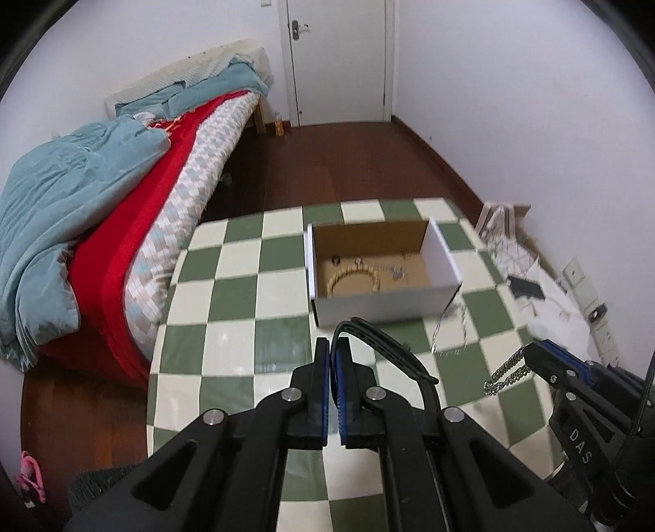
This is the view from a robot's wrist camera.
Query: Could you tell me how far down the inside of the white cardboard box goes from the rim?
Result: 7.1 centimeters
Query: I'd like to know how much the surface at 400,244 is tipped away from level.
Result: 87°
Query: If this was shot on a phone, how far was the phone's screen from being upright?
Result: 50°
